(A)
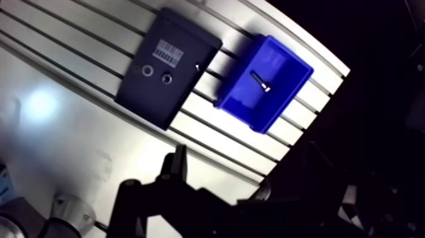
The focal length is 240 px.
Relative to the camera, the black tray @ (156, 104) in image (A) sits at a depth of 19.4 in.
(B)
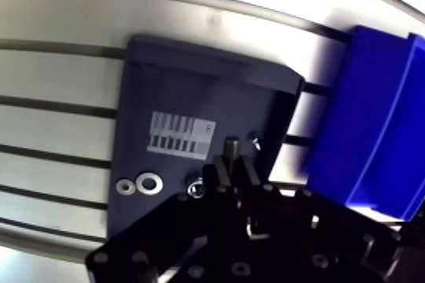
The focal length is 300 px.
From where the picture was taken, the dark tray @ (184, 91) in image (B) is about 8.8 in away.
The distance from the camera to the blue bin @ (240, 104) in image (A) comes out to 19.1 in.
